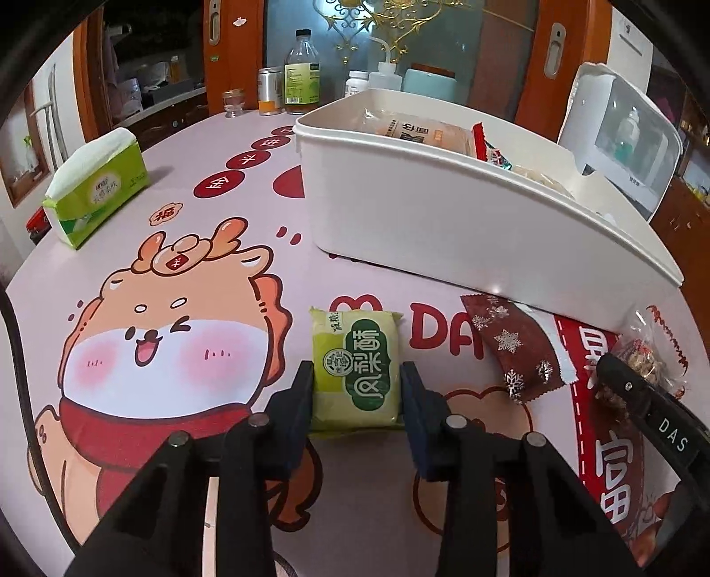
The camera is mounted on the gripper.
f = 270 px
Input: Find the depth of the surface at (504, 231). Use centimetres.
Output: About 12.7 cm.
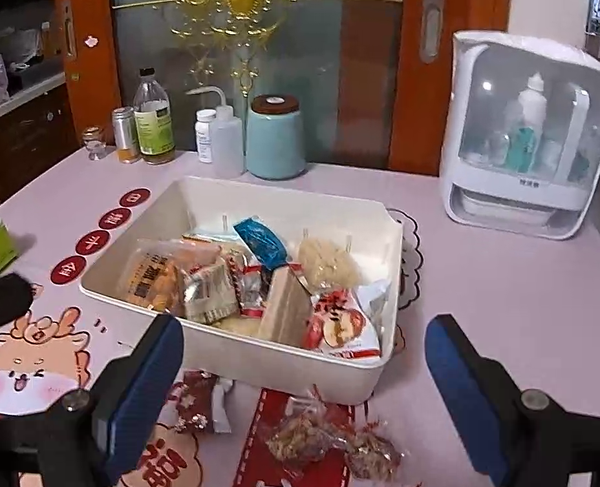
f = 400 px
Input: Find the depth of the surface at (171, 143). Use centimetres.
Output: About 75.4 cm.
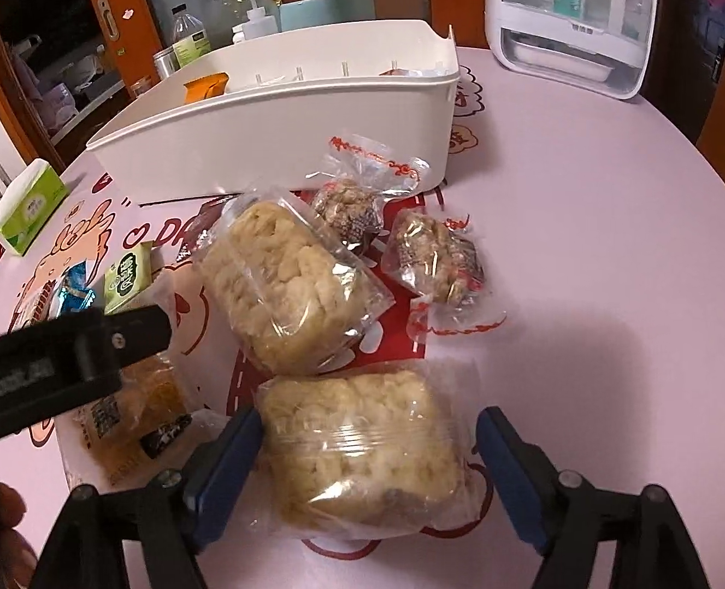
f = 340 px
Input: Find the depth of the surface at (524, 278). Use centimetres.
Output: About 17.0 cm.
